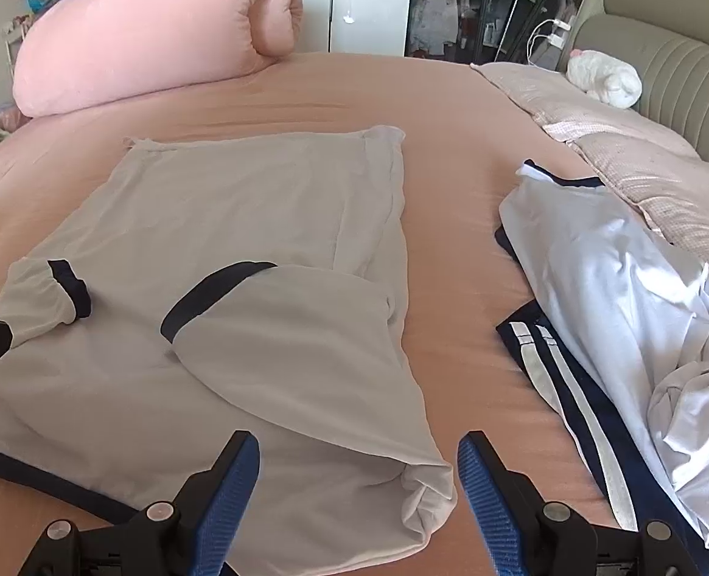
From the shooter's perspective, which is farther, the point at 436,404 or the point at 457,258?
the point at 457,258

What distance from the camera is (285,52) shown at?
2.810 feet

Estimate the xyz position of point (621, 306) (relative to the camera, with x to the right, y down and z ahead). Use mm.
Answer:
(158, 5, 181)

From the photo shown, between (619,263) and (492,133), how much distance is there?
1.264 feet

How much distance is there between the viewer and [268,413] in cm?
14.5

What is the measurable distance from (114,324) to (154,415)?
9.4 centimetres

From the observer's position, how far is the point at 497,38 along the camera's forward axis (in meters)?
1.607

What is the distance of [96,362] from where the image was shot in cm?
17.4

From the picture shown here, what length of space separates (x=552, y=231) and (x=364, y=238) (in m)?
0.137

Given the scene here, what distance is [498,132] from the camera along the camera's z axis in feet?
1.694

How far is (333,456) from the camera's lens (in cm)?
14.6

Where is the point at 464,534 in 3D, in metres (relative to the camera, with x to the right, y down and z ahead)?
(0.047, 0.104, 0.129)

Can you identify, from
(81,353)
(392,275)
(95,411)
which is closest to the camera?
(95,411)

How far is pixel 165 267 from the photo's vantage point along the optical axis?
0.815 ft

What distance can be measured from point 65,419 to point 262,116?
1.634 ft

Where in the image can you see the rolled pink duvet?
[150, 31]

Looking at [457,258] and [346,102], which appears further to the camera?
[346,102]

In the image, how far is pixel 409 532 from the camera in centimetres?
11.8
